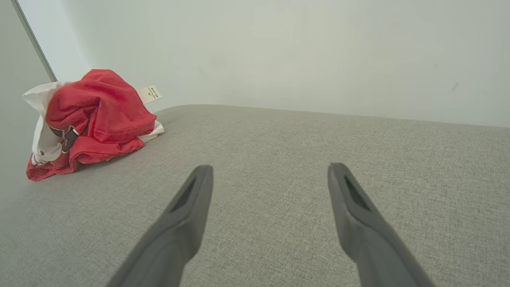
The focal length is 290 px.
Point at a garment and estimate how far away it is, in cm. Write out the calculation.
Pixel: (96, 127)
Endpoints: (74, 82), (98, 162)
Span in the image = √((98 − 74)² + (162 − 82)²) = 84 px
Physical span ≈ 11.2 cm
Distance from the camera = focal length × physical span ÷ span in the image = 290 × 11.2 ÷ 84 = 38.7 cm
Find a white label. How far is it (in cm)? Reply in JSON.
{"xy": [148, 92], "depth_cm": 45.7}
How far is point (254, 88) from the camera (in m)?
0.687
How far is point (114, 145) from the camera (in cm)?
40.2
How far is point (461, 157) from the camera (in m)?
0.277
